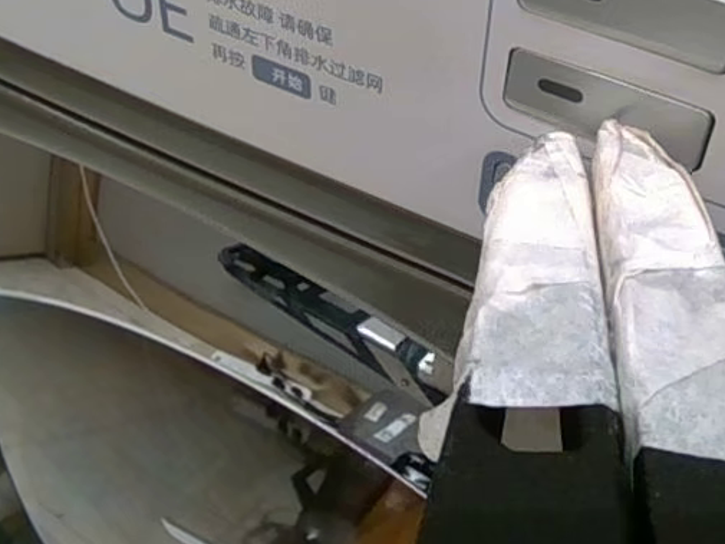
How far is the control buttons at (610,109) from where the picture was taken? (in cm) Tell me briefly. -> The z-distance from the camera to the control buttons at (610,109) is 12.1 cm.
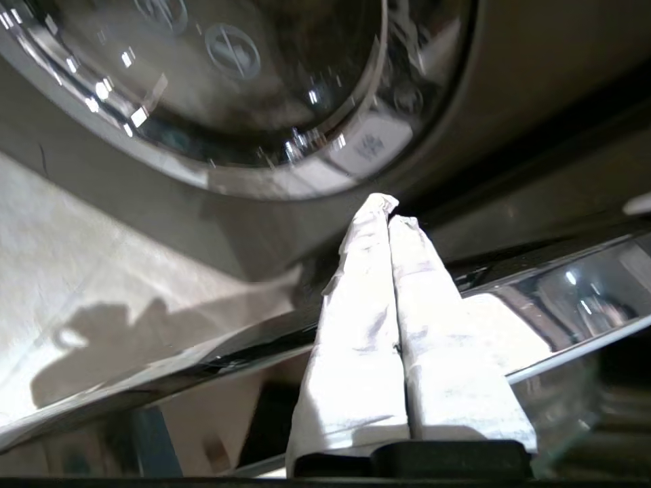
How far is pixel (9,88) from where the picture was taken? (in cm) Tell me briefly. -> The z-distance from the camera to pixel (9,88) is 65.4 cm.
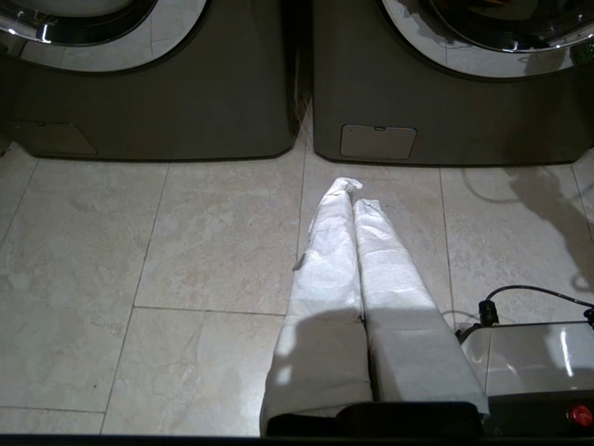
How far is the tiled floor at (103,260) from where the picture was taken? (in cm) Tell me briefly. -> The z-distance from the camera to the tiled floor at (103,260) is 99.5 cm.
